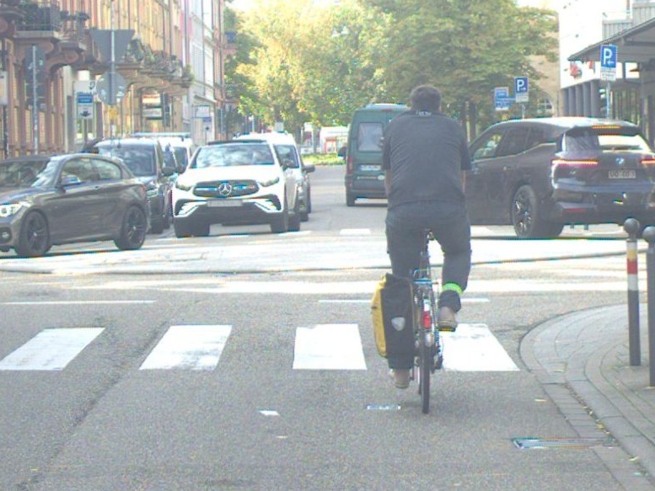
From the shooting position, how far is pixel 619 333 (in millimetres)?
21709

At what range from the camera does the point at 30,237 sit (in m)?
38.3

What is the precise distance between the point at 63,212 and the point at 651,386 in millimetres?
22187

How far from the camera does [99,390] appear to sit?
17755 millimetres

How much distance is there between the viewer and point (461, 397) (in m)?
17.3

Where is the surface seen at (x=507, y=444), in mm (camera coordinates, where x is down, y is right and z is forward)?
(1007, 920, 14779)

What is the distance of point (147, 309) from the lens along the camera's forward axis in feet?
82.3

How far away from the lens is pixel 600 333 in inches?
863

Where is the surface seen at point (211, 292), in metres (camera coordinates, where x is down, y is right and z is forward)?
(0.44, -1.10, 27.30)

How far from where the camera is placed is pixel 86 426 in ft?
51.1

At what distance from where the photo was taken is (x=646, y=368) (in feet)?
60.7

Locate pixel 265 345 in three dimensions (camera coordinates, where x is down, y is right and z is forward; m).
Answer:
(0.72, -0.45, 20.94)

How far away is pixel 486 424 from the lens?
51.5ft
